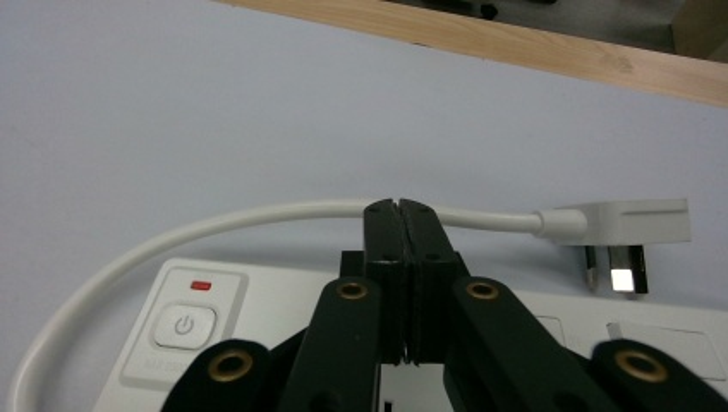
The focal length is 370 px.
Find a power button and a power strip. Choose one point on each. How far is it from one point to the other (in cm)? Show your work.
Power button: at (186, 325), depth: about 11.7 cm
Power strip: at (215, 301), depth: about 12.2 cm
Offset across the image: about 1.0 cm
Depth offset = 12.2 - 11.7 = 0.5 cm
Straight-line distance = sqrt(offset across the image^2 + depth offset^2) = sqrt(1.0^2 + 0.5^2) = 1.1 cm
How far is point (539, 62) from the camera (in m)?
0.291
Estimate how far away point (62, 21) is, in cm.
28.7
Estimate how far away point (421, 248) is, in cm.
8.2
